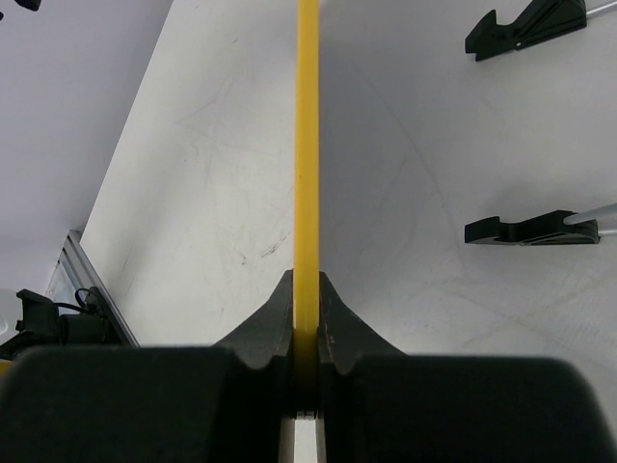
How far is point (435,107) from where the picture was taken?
311 millimetres
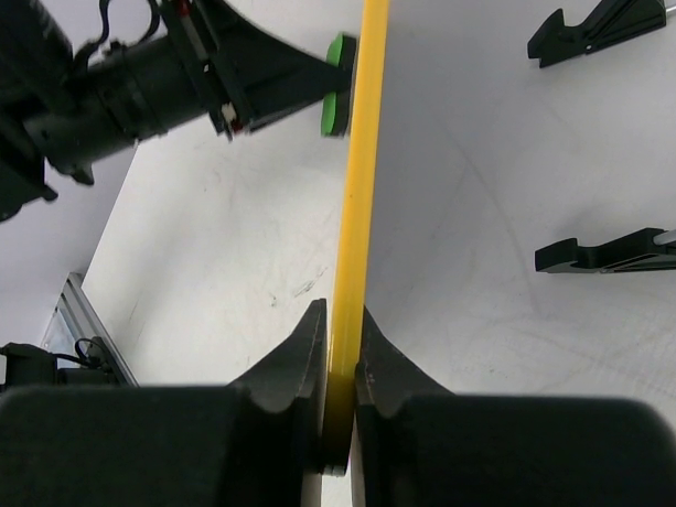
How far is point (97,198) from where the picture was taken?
775 millimetres
